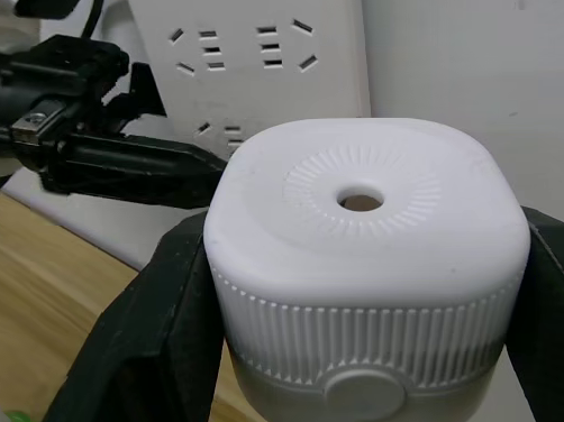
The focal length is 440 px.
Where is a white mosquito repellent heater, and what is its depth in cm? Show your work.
Location: (369, 239)
Edges: (215, 280), (520, 280)
Size in the image = 520 − 215 = 305 px
Real size ≈ 4.9 cm
Depth = focal length × real size ÷ size in the image = 440 × 4.9 ÷ 305 = 7.1 cm
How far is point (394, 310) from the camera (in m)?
0.064
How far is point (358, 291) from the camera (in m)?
0.063
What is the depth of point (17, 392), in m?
0.367
